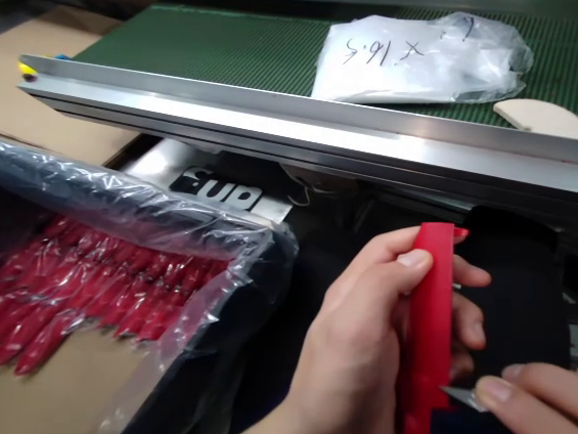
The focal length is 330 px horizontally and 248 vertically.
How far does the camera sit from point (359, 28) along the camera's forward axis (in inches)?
14.14

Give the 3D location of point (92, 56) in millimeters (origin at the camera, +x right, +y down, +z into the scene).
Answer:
(-286, -320, 525)

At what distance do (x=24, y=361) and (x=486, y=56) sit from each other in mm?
873

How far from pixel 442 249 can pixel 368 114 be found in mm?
224

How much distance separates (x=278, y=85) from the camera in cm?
37.0

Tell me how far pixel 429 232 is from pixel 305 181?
1.065 ft

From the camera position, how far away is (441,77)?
30.7 centimetres

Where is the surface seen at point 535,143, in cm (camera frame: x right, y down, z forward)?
(21.9, -8.6, 24.5)

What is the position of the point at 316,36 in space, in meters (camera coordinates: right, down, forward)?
(0.035, -0.328, 0.413)

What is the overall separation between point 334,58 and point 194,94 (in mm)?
174

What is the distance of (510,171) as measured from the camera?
251 millimetres

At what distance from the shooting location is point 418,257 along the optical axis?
152 millimetres

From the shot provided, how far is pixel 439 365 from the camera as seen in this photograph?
0.14 meters

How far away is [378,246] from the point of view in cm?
17.3

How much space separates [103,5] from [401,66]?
91.8cm

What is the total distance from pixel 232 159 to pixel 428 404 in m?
0.60

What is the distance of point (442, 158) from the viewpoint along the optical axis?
279 millimetres

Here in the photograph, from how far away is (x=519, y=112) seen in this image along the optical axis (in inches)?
10.52
